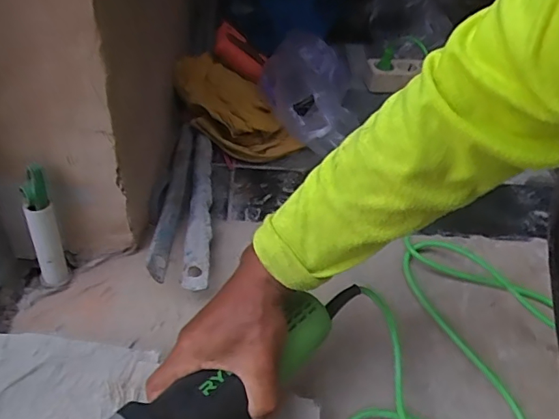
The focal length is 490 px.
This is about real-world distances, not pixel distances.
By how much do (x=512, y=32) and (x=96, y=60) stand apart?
1.033 feet

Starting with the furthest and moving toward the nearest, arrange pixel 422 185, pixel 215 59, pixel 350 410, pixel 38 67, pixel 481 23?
1. pixel 215 59
2. pixel 350 410
3. pixel 38 67
4. pixel 422 185
5. pixel 481 23

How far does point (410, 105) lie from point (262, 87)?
1.558ft

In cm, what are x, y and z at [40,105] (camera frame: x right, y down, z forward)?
(-21.2, -9.2, 43.5)

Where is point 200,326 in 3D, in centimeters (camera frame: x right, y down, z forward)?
(-6.2, 9.2, 38.2)

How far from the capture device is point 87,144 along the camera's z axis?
0.467 metres

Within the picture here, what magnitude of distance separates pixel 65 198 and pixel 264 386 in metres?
0.291

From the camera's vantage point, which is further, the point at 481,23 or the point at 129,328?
the point at 129,328

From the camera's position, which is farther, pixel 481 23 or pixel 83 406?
pixel 83 406

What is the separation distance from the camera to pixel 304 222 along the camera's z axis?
0.368m

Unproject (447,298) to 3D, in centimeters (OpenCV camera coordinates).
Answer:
(20.3, 10.9, 59.4)

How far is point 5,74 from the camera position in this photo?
0.414 m

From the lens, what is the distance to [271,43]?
85.0cm

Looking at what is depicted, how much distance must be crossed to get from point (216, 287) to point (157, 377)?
0.648 feet

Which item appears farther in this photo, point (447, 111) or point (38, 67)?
point (38, 67)

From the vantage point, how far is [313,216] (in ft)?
1.194

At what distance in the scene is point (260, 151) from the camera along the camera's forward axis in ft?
2.313

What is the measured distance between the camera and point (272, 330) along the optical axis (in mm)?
373

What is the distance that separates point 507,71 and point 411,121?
63 millimetres

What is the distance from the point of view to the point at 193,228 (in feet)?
1.905

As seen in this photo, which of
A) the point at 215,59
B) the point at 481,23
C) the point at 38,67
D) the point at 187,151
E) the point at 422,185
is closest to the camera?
the point at 481,23

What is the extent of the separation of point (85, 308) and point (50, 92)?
0.775 ft

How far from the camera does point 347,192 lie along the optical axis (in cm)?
34.7
